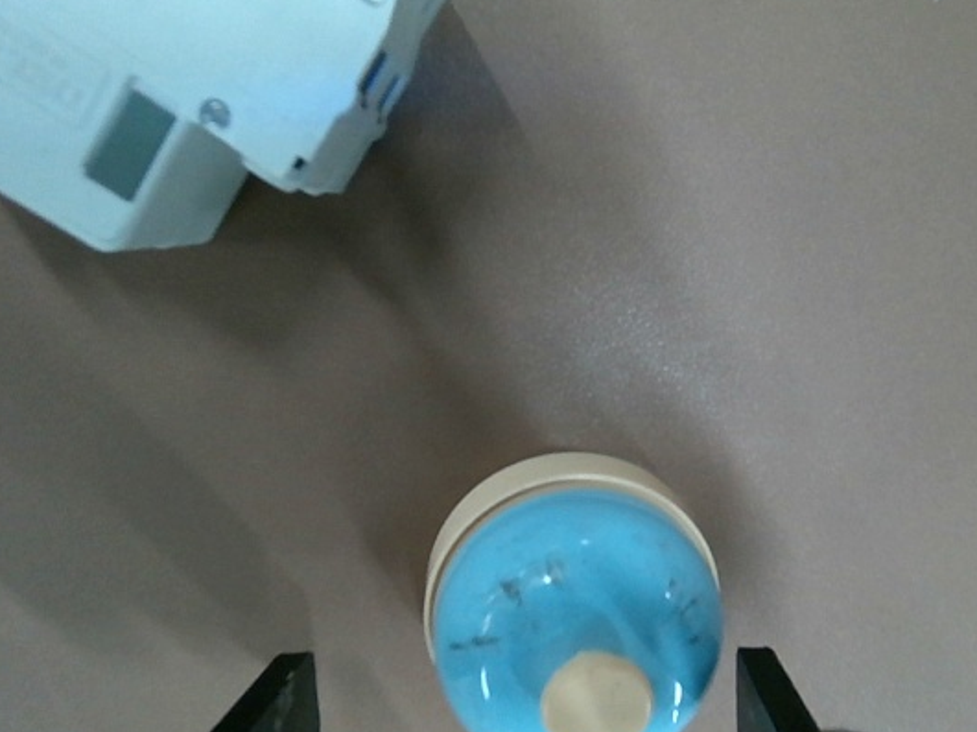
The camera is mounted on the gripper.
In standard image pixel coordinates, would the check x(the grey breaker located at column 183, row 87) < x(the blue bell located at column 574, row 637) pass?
yes
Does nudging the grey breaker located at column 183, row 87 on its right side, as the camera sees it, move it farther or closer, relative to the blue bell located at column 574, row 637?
farther
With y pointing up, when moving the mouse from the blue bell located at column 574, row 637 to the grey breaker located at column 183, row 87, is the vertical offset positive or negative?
positive
